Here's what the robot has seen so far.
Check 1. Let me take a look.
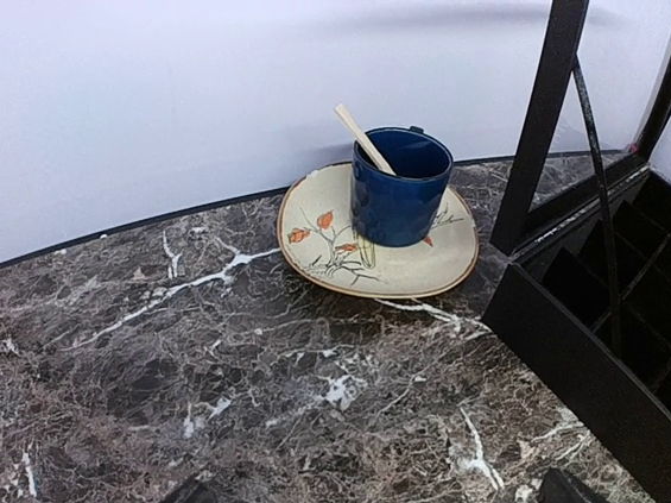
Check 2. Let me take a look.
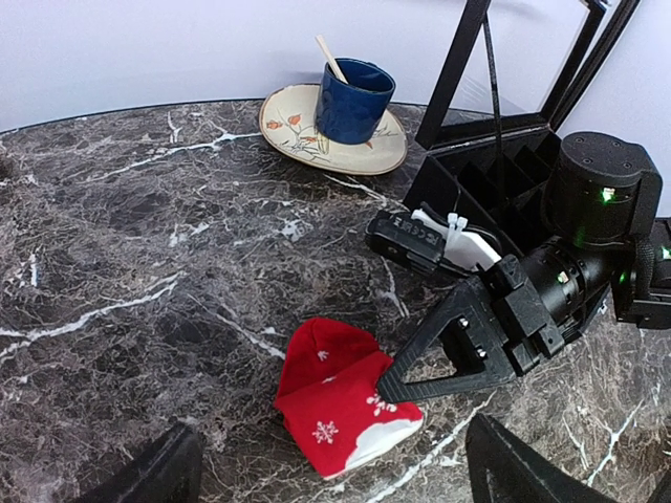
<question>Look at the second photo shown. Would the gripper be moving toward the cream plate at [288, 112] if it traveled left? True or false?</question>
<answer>true</answer>
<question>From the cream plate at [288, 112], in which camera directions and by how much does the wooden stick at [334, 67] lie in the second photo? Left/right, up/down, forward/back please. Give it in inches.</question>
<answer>2.4 right, 1.5 up, 2.3 back</answer>
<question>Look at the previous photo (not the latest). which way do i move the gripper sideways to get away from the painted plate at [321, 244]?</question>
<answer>right</answer>
